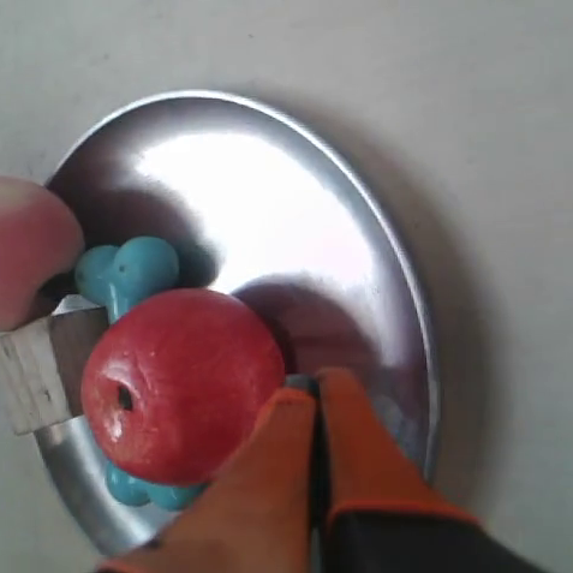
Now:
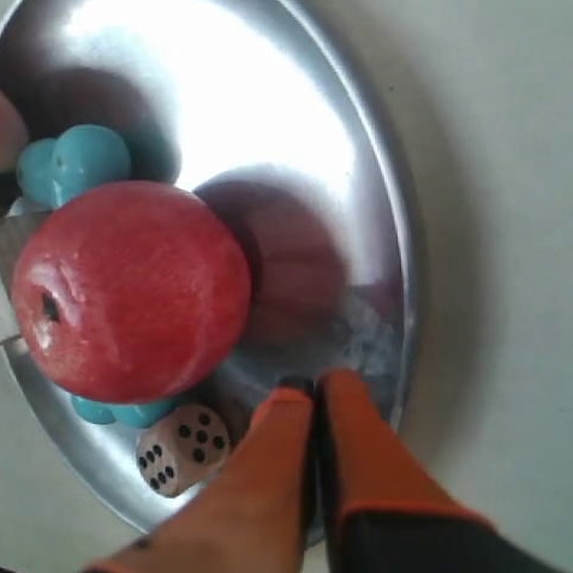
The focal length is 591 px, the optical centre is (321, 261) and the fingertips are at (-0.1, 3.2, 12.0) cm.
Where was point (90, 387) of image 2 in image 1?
[153, 469]
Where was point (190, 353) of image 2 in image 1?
[240, 441]
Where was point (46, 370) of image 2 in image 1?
[111, 453]
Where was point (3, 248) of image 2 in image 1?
[60, 340]
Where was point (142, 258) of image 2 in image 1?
[207, 358]
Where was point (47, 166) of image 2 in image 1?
[107, 270]
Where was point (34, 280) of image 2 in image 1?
[110, 374]
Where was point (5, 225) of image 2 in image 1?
[64, 320]
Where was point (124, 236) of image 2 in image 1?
[193, 338]
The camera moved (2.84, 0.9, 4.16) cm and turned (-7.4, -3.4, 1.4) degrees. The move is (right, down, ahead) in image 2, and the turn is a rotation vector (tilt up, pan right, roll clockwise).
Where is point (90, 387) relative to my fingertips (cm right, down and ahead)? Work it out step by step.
In image 1: (153, 469)
Lens distortion: small
Corrected for the turn = (153, 469) rotated by (7.4, 3.4, -1.4) degrees = (200, 388)
Disparity in x = 200 - 90 = 110 px
Pixels from centre = 200 - 321 = -121 px
Depth = (focal length * move right - pixels from centre * move ahead) / disparity = (591 * 2.84 - (-121) * 4.16) / 110 = (1678.44 - (-503.36)) / 110 = 2181.8 / 110 = 19.8 cm
Right of the camera = (x - centre x) * depth / focal length = (90 - 321) * 19.8 / 591 = -7.7 cm
Down from the camera = (y - centre y) * depth / focal length = (387 - 261) * 19.8 / 591 = 4.2 cm
Offset = (right, down, depth) - fingertips = (-7.7, 4.2, 19.8) - (-0.1, 3.2, 12.0) = (-7.6, 1.0, 7.8) cm
Would the fingertips close on that exact spot? no
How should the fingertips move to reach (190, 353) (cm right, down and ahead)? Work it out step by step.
In image 1: (240, 441)
Lens distortion: small
Corrected for the turn = (240, 441) rotated by (7.4, 3.4, -1.4) degrees = (281, 361)
Disparity in x = 281 - 190 = 91 px
Pixels from centre = 281 - 321 = -40 px
Depth = (focal length * move right - pixels from centre * move ahead) / disparity = (591 * 2.84 - (-40) * 4.16) / 91 = (1678.44 - (-166.4)) / 91 = 1844.84 / 91 = 20.3 cm
Right of the camera = (x - centre x) * depth / focal length = (190 - 321) * 20.3 / 591 = -4.5 cm
Down from the camera = (y - centre y) * depth / focal length = (353 - 261) * 20.3 / 591 = 3.2 cm
Offset = (right, down, depth) - fingertips = (-4.5, 3.2, 20.3) - (-0.1, 3.2, 12.0) = (-4.4, 0.0, 8.3) cm
Would the fingertips close on that exact spot? no
